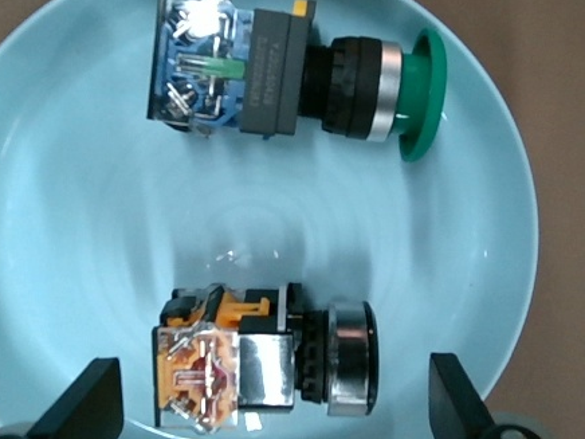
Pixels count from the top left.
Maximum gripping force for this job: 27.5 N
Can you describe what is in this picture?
Two electrical push-button switches lie on a round light blue plate on a brown surface, with black gripper fingers at the bottom edge.
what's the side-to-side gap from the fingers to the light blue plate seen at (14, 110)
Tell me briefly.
Maybe 0.08 m to the left.
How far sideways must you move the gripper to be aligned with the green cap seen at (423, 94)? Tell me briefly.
Something like 0.04 m to the right.
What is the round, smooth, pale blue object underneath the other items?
A plate
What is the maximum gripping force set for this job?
27.5 N
